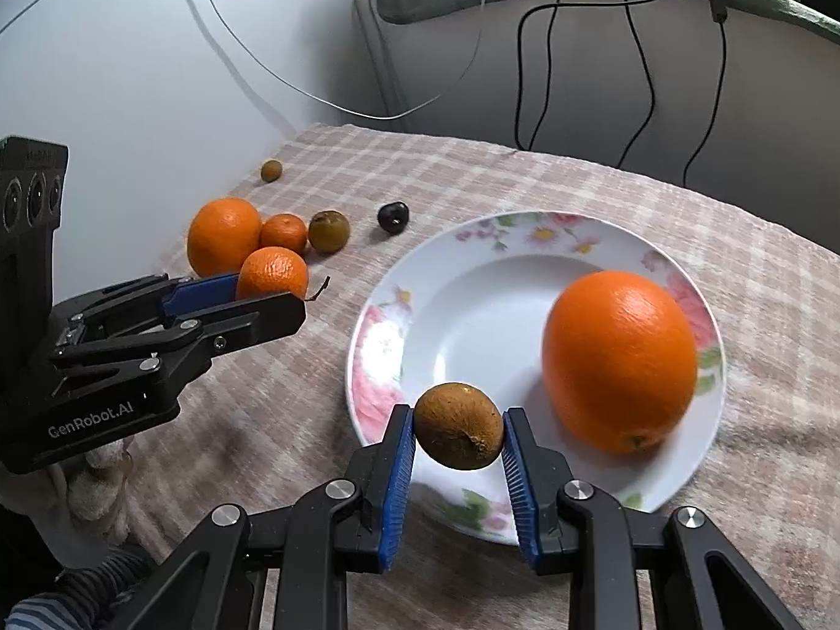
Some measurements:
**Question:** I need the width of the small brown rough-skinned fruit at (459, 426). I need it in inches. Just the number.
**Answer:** 1.1

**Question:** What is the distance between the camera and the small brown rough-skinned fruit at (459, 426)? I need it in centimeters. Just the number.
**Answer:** 10.7

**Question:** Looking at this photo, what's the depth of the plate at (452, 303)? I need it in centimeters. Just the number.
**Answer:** 21.1

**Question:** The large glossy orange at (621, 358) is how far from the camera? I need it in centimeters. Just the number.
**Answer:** 11.9

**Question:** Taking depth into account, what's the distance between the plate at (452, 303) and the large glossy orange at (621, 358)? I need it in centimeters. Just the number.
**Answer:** 11.1

